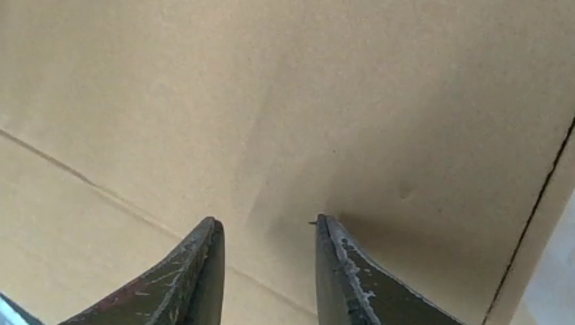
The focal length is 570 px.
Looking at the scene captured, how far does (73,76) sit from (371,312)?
0.458ft

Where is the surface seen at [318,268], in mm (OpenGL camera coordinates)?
(8, -27, -145)

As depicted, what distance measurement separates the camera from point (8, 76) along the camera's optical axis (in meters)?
0.201

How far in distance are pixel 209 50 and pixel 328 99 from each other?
3.9cm

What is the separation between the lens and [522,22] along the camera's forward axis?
0.122 m

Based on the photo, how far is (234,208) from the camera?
16.5 centimetres

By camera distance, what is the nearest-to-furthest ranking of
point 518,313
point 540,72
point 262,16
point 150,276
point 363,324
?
1. point 363,324
2. point 150,276
3. point 540,72
4. point 262,16
5. point 518,313

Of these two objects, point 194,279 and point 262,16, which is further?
point 262,16

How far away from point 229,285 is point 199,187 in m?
0.031

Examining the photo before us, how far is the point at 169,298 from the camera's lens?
3.56 inches

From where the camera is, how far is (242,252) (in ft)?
0.548

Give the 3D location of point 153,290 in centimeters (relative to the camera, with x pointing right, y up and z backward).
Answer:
(-2.2, -2.1, -9.4)

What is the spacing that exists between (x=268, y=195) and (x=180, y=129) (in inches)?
1.34

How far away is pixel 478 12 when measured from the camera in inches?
4.93

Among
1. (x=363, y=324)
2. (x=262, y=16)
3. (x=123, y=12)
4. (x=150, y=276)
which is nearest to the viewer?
(x=363, y=324)

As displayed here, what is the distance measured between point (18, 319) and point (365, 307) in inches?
11.53

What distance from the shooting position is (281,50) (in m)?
0.149

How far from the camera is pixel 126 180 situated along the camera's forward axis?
0.602 feet

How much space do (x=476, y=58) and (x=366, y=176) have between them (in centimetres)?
3.9

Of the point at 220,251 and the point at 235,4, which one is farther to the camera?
the point at 235,4

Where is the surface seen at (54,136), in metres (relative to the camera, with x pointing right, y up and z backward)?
(-0.081, 0.009, -0.196)

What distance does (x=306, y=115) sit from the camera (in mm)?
149
